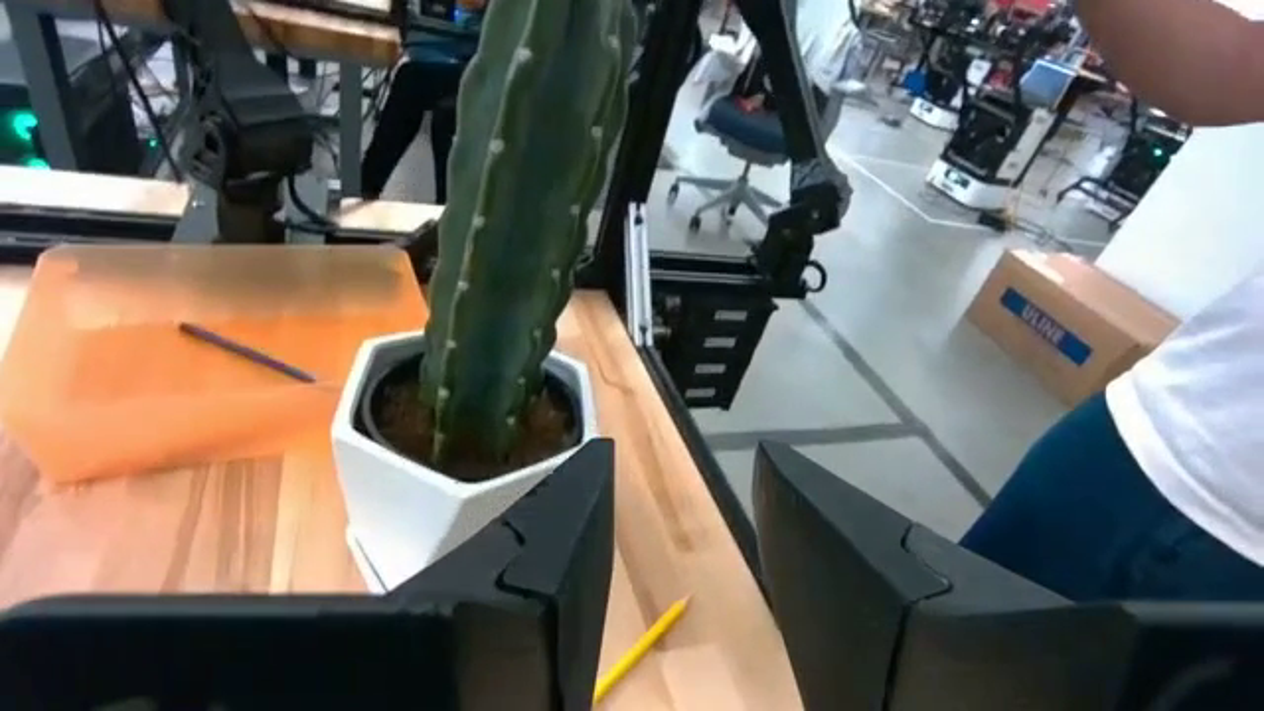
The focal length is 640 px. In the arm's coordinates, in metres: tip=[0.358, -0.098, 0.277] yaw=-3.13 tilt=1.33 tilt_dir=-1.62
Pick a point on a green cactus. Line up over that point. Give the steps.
Green cactus: pixel (542, 105)
Spot straight below the gripper: below the image
Error right in the image: about -0.050 m
Error up in the image: about 0.173 m
Image right, in the arm's axes = (cos(yaw), sin(yaw)) = (cos(-3.13), sin(-3.13)) = (-1.000, -0.012)
Image up, in the arm's axes = (-sin(yaw), cos(yaw)) = (0.012, -1.000)
Move = error right * image right + error up * image up = -0.050 * (-1.000, -0.012) + 0.173 * (0.012, -1.000) = (0.052, -0.172) m
Goal = tip + move = (0.358, -0.098) + (0.052, -0.172) = (0.410, -0.270) m
Distance to move = sqrt(0.052^2 + (-0.172)^2) = 0.180 m
Already lined up (within 0.02 m)? 0.180 >= 0.02, so no
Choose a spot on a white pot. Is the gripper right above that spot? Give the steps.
White pot: pixel (419, 512)
Spot straight below the gripper: below the image
Error right in the image: about -0.075 m
Error up in the image: about 0.132 m
Image right, in the arm's axes = (cos(yaw), sin(yaw)) = (cos(-3.13), sin(-3.13)) = (-1.000, -0.012)
Image up, in the arm's axes = (-sin(yaw), cos(yaw)) = (0.012, -1.000)
Move = error right * image right + error up * image up = -0.075 * (-1.000, -0.012) + 0.132 * (0.012, -1.000) = (0.077, -0.131) m
Goal = tip + move = (0.358, -0.098) + (0.077, -0.131) = (0.435, -0.229) m
Distance to move = sqrt(0.077^2 + (-0.131)^2) = 0.152 m
Lined up (within 0.02 m)? 0.152 >= 0.02, so no
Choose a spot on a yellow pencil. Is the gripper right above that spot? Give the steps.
Yellow pencil: pixel (674, 613)
Spot straight below the gripper: below the image
Error right in the image: about 0.083 m
Error up in the image: about 0.177 m
Image right, in the arm's axes = (cos(yaw), sin(yaw)) = (cos(-3.13), sin(-3.13)) = (-1.000, -0.012)
Image up, in the arm's axes = (-sin(yaw), cos(yaw)) = (0.012, -1.000)
Move = error right * image right + error up * image up = 0.083 * (-1.000, -0.012) + 0.177 * (0.012, -1.000) = (-0.081, -0.178) m
Goal = tip + move = (0.358, -0.098) + (-0.081, -0.178) = (0.277, -0.276) m
Distance to move = sqrt((-0.081)^2 + (-0.178)^2) = 0.196 m
Lined up (within 0.02 m)? 0.196 >= 0.02, so no
